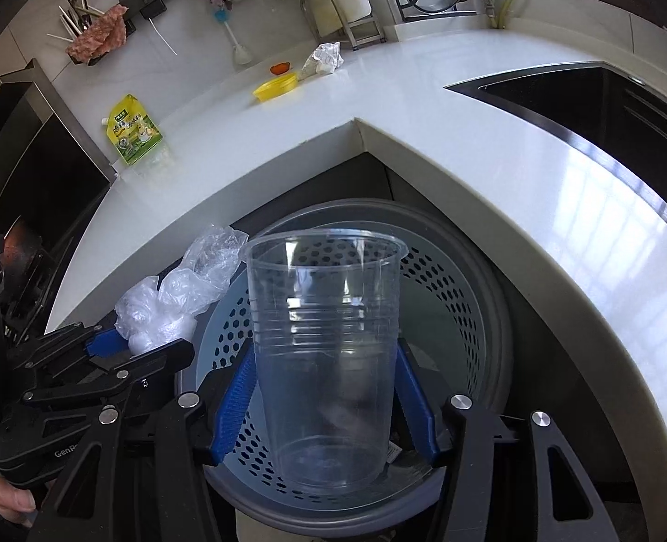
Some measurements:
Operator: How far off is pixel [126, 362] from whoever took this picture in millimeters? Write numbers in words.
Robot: One hundred fourteen millimetres
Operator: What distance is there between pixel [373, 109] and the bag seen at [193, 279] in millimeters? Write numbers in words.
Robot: Two hundred one millimetres
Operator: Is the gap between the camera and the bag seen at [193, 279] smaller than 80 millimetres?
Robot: No
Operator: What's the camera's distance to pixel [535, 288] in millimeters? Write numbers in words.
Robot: One hundred nine millimetres
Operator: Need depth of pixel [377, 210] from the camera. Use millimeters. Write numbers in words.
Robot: Two hundred thirty-six millimetres
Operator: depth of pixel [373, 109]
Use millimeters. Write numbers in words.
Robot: Two hundred twenty-two millimetres
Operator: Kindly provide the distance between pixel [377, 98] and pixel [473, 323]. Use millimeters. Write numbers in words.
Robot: Two hundred eighteen millimetres
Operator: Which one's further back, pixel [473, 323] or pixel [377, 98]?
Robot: Pixel [377, 98]
